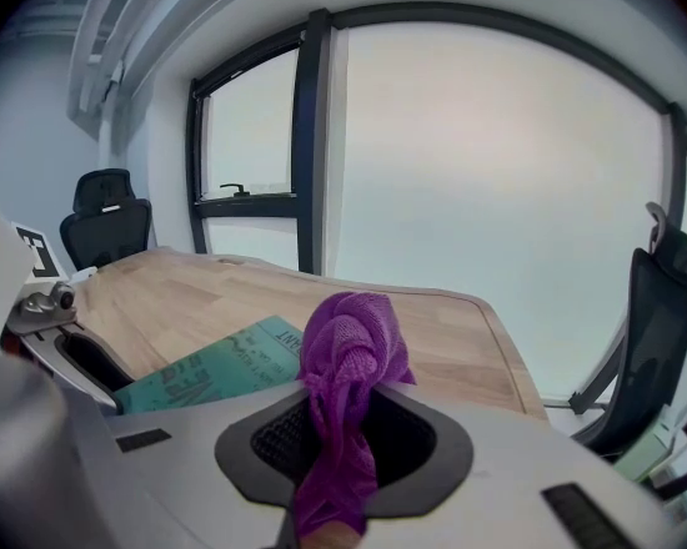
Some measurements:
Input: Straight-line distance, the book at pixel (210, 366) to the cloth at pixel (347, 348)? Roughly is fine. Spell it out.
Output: Fifteen centimetres.
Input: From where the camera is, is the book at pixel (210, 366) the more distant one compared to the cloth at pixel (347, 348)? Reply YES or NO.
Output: YES.
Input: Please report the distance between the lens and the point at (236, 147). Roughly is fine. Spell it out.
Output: Eighty-four centimetres.
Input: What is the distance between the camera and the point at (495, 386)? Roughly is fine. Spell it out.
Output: Sixteen centimetres.
